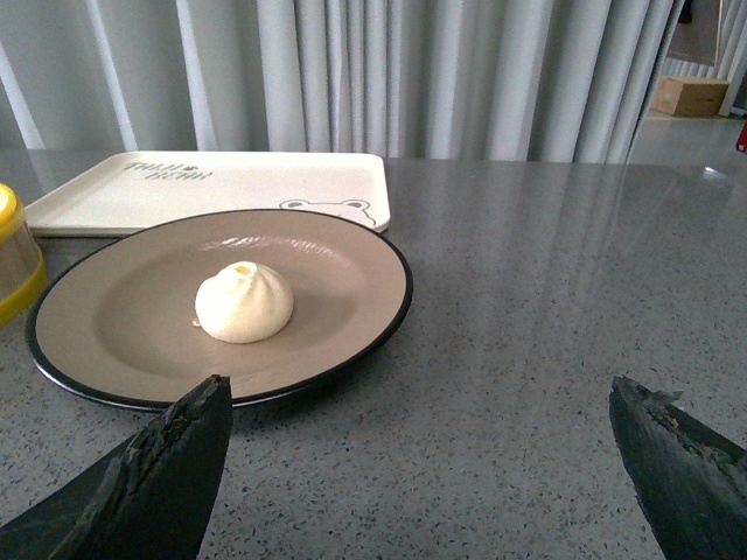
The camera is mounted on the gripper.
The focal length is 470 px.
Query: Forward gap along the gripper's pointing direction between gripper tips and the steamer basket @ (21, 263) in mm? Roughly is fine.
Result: 234
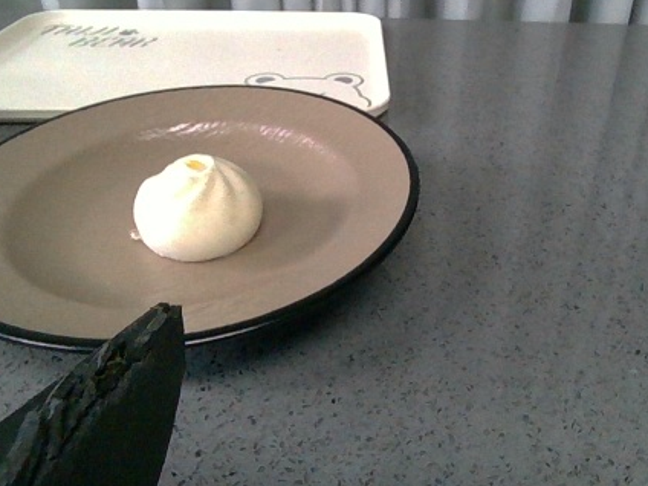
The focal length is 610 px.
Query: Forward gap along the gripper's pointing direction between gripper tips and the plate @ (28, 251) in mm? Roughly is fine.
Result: 142
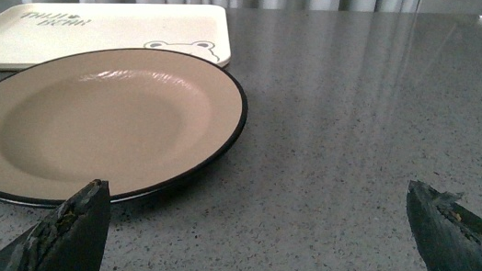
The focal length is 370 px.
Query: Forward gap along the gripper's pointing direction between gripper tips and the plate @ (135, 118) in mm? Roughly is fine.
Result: 206
